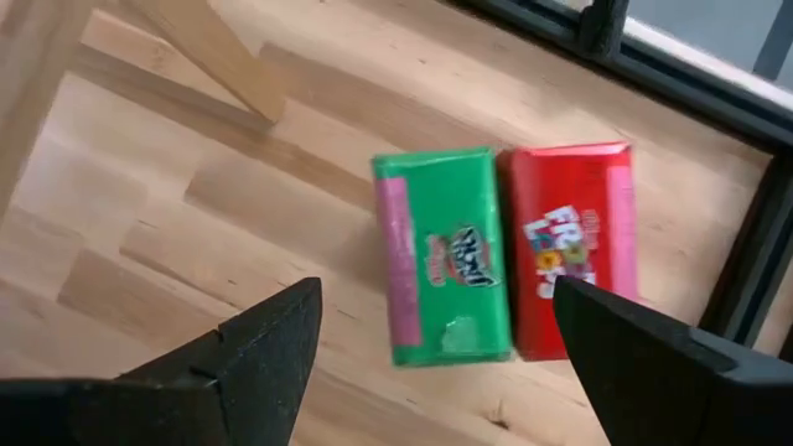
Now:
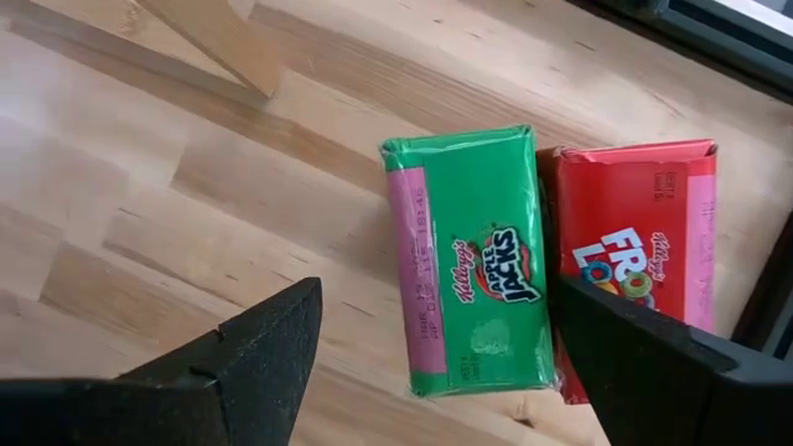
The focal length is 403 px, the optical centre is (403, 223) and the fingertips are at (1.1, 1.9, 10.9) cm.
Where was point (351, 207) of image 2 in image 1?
[343, 221]
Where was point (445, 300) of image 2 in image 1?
[420, 284]
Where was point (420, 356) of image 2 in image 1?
[400, 331]
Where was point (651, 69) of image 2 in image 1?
[610, 105]
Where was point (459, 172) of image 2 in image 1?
[433, 182]
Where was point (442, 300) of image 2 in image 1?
[418, 284]
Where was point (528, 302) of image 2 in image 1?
[487, 287]
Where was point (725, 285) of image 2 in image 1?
[684, 296]
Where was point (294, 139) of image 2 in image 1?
[294, 160]
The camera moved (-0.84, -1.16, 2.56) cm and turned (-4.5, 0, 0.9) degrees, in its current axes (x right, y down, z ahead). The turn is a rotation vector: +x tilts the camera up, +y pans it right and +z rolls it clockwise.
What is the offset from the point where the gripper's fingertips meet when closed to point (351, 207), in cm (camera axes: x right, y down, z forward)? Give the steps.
Match in image 1: (343, 221)
Lens distortion: small
Corrected for the turn = (343, 221) rotated by (4.5, 0, -0.9) degrees = (343, 190)
Parallax in y = 190 - 207 = -17 px
Pixels from centre = 190 - 223 = -33 px
Depth = (focal length * move down - pixels from centre * move ahead) / parallax = (403 * (-1.16) - (-33) * 2.56) / (-17) = (-467.48 - (-84.48)) / (-17) = -383 / (-17) = 22.5 cm
Right of the camera = (x - centre x) * depth / focal length = (351 - 403) * 22.5 / 403 = -2.9 cm
Down from the camera = (y - centre y) * depth / focal length = (207 - 223) * 22.5 / 403 = -0.9 cm
Offset = (right, down, depth) - fingertips = (-2.9, -0.9, 22.5) - (1.1, 1.9, 10.9) = (-4.0, -2.8, 11.6) cm
Would the fingertips close on that exact spot? no
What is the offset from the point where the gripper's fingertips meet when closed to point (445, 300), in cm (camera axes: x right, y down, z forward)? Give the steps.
Match in image 1: (420, 284)
Lens distortion: small
Corrected for the turn = (420, 284) rotated by (4.5, 0, -0.9) degrees = (421, 252)
Parallax in y = 252 - 300 = -48 px
Pixels from centre = 252 - 223 = 29 px
Depth = (focal length * move down - pixels from centre * move ahead) / parallax = (403 * (-1.16) - 29 * 2.56) / (-48) = (-467.48 - 74.24) / (-48) = -541.72 / (-48) = 11.3 cm
Right of the camera = (x - centre x) * depth / focal length = (445 - 403) * 11.3 / 403 = 1.2 cm
Down from the camera = (y - centre y) * depth / focal length = (300 - 223) * 11.3 / 403 = 2.2 cm
Offset = (right, down, depth) - fingertips = (1.2, 2.2, 11.3) - (1.1, 1.9, 10.9) = (0.1, 0.3, 0.4) cm
Would the fingertips close on that exact spot? yes
